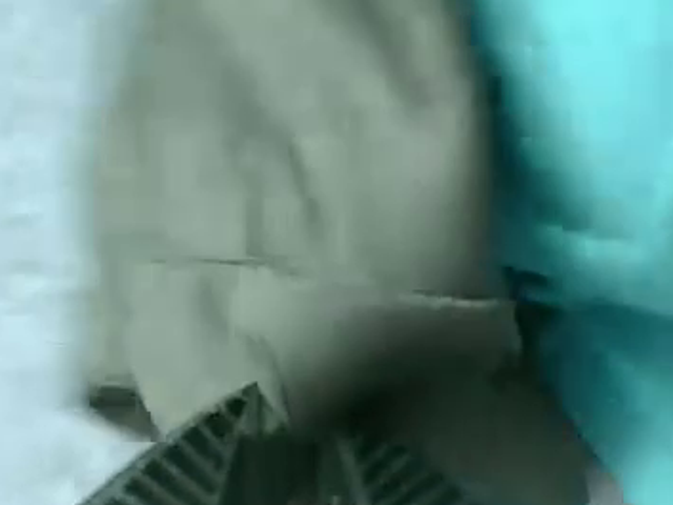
Question: Looking at this photo, what's the depth of the spot at column 355, row 130?
Answer: 0.125 m

Question: i need the depth for the spot at column 376, row 166
Answer: 0.122 m

Question: How much distance lies between the spot at column 376, row 166 and the spot at column 355, row 130, point to point?
Answer: 0.007 m

Question: If you measured from the camera, would the spot at column 633, row 342 or the spot at column 61, row 265 be closer?
Answer: The spot at column 633, row 342

Question: Guess how far the spot at column 605, row 208 is from the lens.
Answer: 0.117 m

Question: How long would a straight line from the spot at column 384, row 103 to the spot at column 605, row 208 be?
Answer: 0.034 m

Question: Distance of the spot at column 633, row 342 relative to the spot at column 599, row 75?
Answer: 0.065 m

